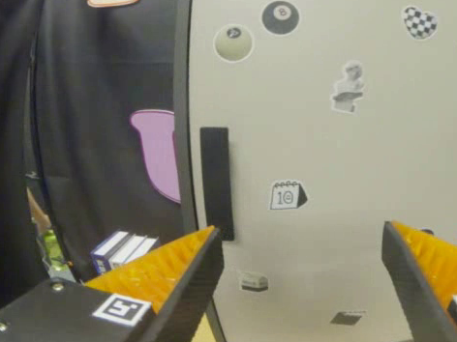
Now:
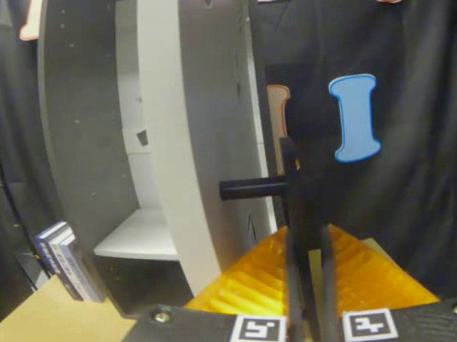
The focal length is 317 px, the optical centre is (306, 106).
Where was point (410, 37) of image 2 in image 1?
out of view
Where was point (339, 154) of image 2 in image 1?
hidden
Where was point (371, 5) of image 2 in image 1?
out of view
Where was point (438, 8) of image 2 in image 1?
out of view
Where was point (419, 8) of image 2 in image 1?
out of view
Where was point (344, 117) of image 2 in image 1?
hidden
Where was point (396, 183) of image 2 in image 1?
out of view
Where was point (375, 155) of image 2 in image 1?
out of view
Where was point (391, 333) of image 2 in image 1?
on the gripper
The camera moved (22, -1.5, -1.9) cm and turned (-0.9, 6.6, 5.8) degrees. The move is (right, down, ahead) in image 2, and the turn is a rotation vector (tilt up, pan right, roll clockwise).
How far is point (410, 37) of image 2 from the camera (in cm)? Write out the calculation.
In image 1: out of view, so can't triangulate
Depth: about 101.4 cm
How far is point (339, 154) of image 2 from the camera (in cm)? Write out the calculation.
In image 1: hidden, so can't triangulate
Depth: about 97.2 cm
